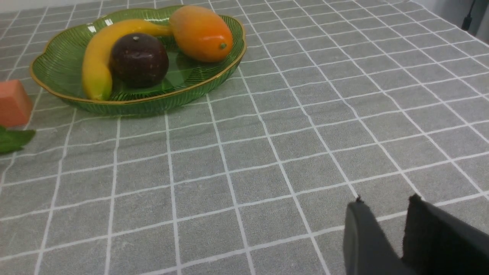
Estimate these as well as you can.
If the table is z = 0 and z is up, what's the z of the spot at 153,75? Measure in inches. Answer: 0.8 inches.
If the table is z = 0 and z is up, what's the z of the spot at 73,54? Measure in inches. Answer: 1.0 inches.
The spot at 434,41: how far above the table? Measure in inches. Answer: 0.0 inches.
